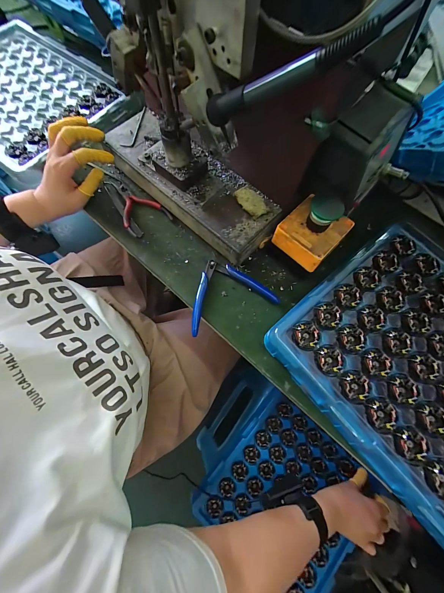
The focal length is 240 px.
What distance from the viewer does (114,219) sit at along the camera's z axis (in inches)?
14.86

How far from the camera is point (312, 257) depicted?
297 millimetres

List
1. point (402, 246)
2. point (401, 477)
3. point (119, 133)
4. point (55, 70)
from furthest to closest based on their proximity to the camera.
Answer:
point (55, 70) > point (119, 133) > point (402, 246) > point (401, 477)

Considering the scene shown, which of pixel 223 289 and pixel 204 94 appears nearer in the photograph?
pixel 204 94

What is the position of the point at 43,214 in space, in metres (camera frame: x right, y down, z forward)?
(-0.281, -0.128, 0.379)

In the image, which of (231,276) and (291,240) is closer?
(291,240)

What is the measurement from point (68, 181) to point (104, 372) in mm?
294

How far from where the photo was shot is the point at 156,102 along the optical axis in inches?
11.00

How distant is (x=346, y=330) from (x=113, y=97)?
1.885 feet

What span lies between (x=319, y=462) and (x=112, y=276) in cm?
60.4

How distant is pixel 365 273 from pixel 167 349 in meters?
0.36

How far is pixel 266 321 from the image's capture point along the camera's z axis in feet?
1.08

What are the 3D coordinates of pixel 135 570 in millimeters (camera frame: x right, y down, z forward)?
(-65, 205, 181)

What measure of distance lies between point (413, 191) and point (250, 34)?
0.38 metres

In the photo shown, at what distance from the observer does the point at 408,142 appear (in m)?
0.38

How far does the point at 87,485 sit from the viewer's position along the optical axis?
185mm

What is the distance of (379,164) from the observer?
0.30 m

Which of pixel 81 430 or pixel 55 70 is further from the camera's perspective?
pixel 55 70

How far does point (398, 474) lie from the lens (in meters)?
0.25

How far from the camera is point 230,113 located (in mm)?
211

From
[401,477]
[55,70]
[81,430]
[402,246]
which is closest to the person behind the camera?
[81,430]

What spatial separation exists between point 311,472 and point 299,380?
0.34m

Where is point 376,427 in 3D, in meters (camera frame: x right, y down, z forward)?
(0.168, 0.142, 0.263)
